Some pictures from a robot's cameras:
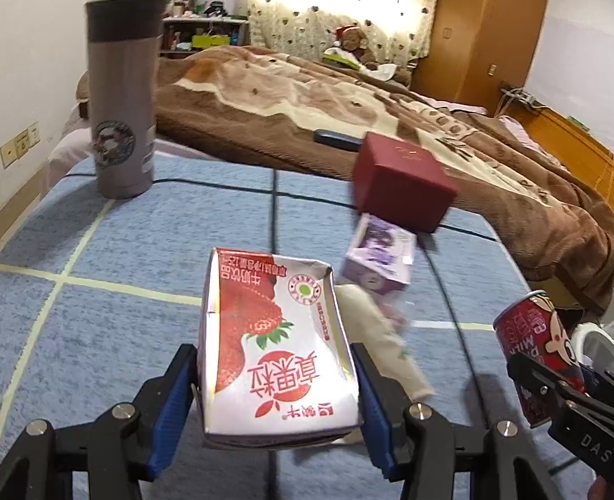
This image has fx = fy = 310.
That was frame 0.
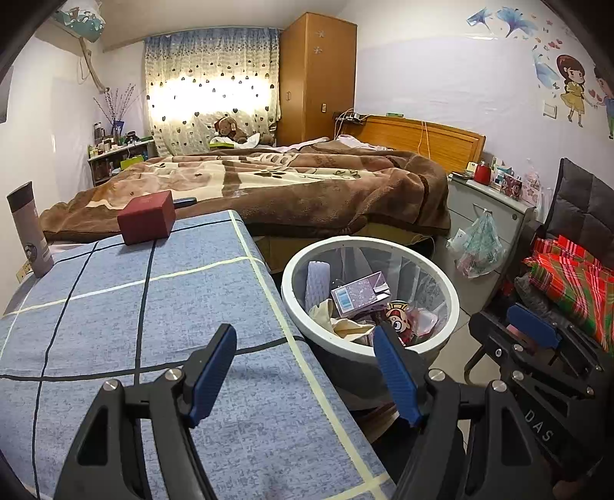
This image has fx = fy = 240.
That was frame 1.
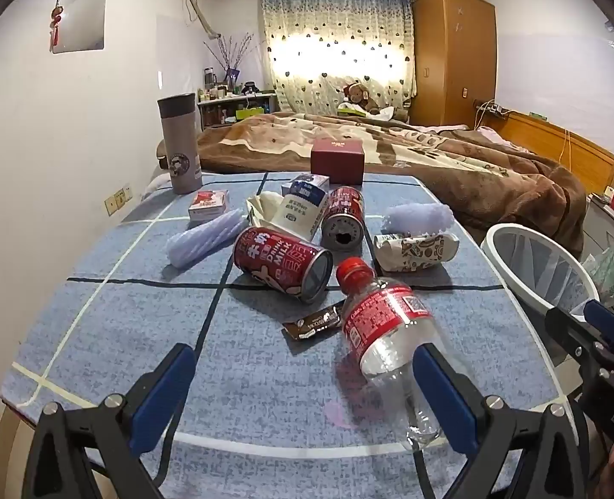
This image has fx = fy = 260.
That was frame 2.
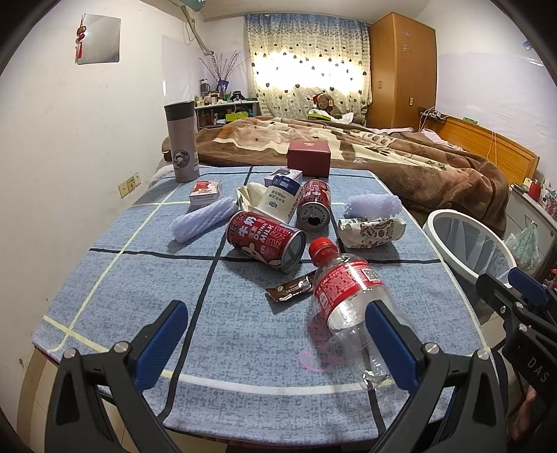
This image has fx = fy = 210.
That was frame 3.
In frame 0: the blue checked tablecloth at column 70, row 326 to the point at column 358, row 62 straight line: 99.7 in.
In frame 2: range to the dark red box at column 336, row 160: 18.1 in.
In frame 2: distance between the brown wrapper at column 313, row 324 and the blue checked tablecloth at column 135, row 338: 6.3 in.
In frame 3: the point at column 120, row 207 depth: 44.1 in.
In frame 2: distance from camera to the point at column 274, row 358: 7.2 in.
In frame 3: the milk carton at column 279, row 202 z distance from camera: 10.2 in.
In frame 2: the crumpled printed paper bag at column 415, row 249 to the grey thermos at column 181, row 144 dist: 16.9 in.
